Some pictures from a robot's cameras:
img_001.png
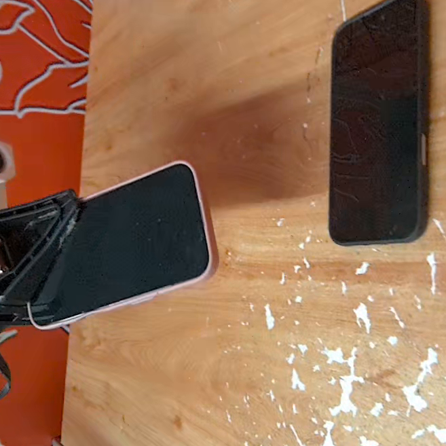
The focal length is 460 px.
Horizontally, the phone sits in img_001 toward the right.
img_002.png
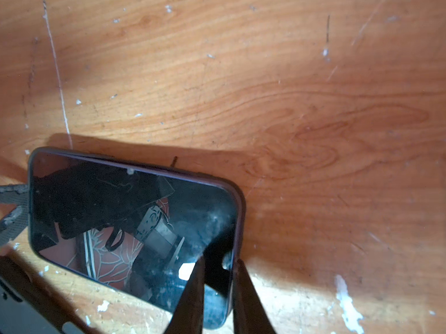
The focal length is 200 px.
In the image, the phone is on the left.
